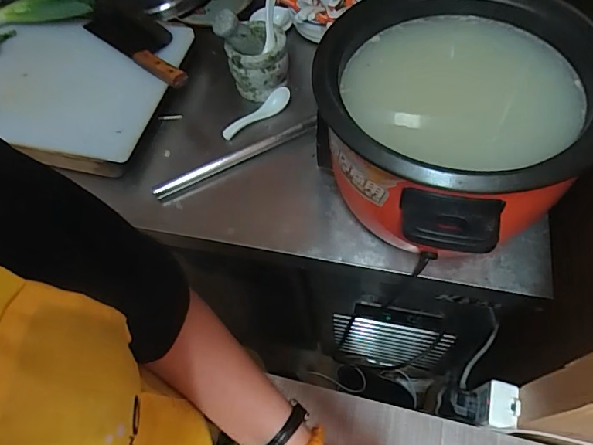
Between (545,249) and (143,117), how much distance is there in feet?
2.143

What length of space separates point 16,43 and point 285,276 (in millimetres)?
720

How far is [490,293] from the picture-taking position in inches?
24.48

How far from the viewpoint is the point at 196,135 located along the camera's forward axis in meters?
0.788

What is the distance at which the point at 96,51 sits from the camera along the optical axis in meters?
0.835

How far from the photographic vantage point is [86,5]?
827 mm

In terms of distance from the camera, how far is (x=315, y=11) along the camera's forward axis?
2.557 ft

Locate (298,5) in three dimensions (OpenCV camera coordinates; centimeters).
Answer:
(0.3, -39.3, 79.0)

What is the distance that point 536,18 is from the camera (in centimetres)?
53.3

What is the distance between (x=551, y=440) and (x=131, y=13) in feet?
3.316

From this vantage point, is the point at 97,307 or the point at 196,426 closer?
the point at 97,307

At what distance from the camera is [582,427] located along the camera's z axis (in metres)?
0.442

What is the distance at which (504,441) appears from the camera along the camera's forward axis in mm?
541

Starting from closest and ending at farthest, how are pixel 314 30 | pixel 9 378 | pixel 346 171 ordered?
1. pixel 9 378
2. pixel 346 171
3. pixel 314 30

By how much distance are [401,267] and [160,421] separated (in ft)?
1.301

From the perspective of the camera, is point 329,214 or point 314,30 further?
point 314,30

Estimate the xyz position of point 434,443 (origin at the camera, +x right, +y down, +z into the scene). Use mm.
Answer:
(169, 270, 547)

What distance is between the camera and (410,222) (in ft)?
1.483

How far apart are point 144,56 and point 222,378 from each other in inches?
24.37

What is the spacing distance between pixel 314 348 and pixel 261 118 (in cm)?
82.0

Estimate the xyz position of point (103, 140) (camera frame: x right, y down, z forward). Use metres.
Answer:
(-0.320, -0.136, 0.720)

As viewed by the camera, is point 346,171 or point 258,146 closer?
point 346,171

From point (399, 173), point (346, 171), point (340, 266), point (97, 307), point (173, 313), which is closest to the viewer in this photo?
point (97, 307)
